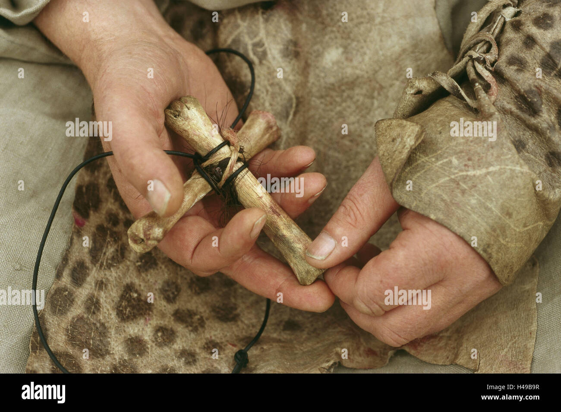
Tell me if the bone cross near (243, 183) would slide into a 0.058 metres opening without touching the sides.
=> Nope.
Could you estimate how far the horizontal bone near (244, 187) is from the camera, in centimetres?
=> It's about 31.6 centimetres away.
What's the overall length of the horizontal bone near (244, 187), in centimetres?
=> Somewhere around 11.5 centimetres.
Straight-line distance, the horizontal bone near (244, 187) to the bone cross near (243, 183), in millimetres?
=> It comes to 2 millimetres.
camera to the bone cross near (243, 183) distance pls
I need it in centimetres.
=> I'd estimate 31.7 centimetres.
